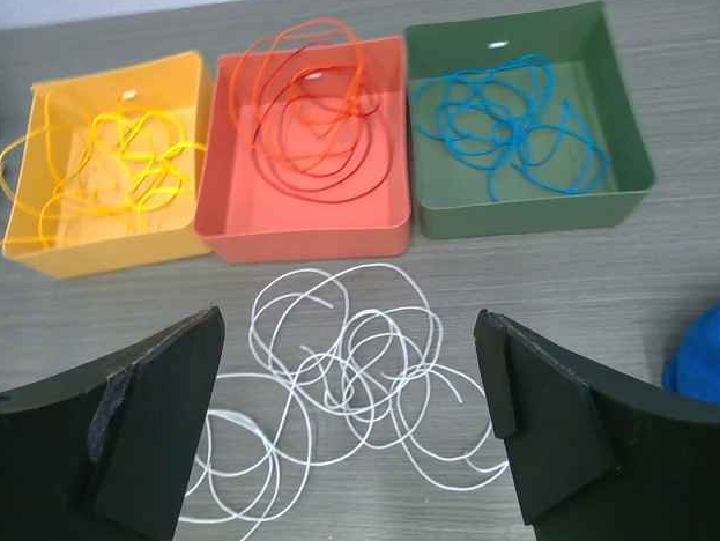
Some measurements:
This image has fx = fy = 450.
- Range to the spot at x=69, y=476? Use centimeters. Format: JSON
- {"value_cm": 7.2}
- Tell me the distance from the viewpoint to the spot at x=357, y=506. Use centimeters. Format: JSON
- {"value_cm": 33.5}
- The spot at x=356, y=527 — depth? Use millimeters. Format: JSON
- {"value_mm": 330}
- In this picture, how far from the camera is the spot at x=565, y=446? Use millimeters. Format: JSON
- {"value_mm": 91}
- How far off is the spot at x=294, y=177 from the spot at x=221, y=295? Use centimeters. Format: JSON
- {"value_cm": 13.7}
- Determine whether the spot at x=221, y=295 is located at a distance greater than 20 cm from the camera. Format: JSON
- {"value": true}
